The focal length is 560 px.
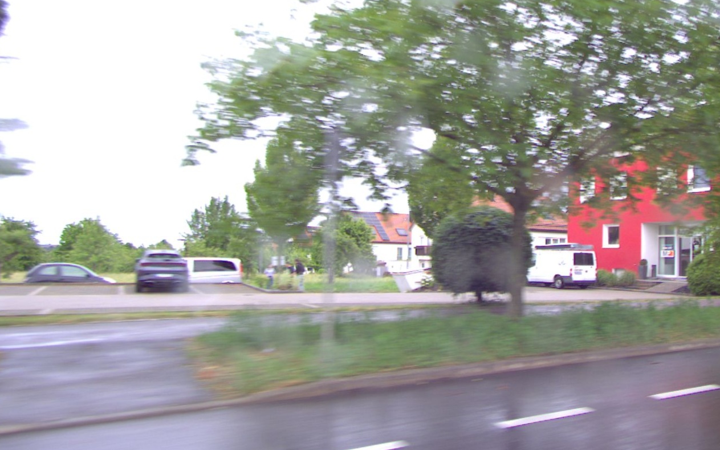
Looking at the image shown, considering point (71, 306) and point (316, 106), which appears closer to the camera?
point (316, 106)

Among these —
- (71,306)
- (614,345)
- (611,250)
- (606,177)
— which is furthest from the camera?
(611,250)

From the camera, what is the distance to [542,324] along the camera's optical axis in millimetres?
7657

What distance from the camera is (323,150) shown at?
24.5 feet

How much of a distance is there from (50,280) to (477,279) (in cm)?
1824

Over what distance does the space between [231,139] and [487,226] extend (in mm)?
8284

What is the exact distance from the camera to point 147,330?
8.87 m

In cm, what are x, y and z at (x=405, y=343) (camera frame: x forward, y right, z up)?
(675, 56, -138)

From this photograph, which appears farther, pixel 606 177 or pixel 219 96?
pixel 606 177

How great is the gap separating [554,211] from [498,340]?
131 inches

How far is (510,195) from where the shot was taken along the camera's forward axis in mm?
8852

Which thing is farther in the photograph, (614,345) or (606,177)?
(606,177)

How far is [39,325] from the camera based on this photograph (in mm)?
9680

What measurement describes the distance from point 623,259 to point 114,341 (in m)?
29.8

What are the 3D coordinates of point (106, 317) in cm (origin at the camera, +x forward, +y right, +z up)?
(1055, -450, -161)

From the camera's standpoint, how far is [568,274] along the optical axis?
92.5 feet

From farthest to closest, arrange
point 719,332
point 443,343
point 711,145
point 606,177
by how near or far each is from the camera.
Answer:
point 606,177
point 719,332
point 711,145
point 443,343

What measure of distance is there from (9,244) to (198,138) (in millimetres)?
28082

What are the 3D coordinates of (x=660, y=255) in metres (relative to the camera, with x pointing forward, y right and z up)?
(30.82, 17.40, -1.68)

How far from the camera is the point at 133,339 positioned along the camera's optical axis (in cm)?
805

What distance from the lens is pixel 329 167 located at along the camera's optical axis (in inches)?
257

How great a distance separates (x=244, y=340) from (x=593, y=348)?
465 centimetres

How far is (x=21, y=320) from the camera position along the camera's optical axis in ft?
33.1
